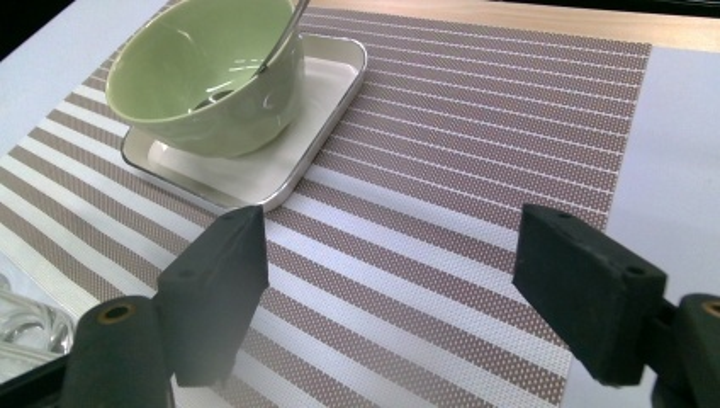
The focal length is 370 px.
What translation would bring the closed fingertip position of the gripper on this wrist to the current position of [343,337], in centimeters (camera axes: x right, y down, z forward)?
(-1.6, 5.7, 6.6)

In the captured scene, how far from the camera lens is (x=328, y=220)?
0.214m

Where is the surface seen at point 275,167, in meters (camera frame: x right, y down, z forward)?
(-0.053, -0.023, 0.239)

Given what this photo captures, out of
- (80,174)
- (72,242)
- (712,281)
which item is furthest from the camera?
(80,174)

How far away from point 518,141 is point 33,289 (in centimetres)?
32.1

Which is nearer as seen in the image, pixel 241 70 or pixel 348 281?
pixel 348 281

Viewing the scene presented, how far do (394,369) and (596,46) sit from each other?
0.765ft

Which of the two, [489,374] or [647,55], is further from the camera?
[647,55]

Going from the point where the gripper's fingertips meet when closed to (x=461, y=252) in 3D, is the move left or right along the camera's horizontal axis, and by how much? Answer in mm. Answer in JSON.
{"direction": "right", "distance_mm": 43}

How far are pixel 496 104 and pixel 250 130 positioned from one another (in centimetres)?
15.1

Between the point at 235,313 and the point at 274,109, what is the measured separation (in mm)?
157

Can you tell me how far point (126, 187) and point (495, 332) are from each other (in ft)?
0.861

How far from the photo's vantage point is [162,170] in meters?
0.263

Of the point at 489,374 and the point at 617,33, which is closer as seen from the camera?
the point at 489,374

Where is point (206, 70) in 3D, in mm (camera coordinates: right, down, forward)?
(-111, -97, 268)

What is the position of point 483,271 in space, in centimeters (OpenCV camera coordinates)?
(6.1, 3.3, 17.9)

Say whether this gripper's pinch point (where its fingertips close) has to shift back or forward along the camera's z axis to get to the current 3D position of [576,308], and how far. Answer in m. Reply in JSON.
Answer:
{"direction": "back", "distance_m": 0.034}

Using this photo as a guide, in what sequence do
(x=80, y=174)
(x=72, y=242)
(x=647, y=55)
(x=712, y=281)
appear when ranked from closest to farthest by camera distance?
(x=712, y=281) → (x=647, y=55) → (x=72, y=242) → (x=80, y=174)

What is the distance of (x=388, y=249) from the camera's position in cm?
19.6

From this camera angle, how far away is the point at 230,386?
17.9 centimetres

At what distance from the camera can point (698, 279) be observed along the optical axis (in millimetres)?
156

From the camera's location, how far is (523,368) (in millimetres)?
155

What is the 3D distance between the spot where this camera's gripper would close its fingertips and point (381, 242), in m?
0.088

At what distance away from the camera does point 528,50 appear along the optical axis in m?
0.246

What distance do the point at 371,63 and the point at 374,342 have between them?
0.198 metres

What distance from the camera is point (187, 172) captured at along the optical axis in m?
0.256

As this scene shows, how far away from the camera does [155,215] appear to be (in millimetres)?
248
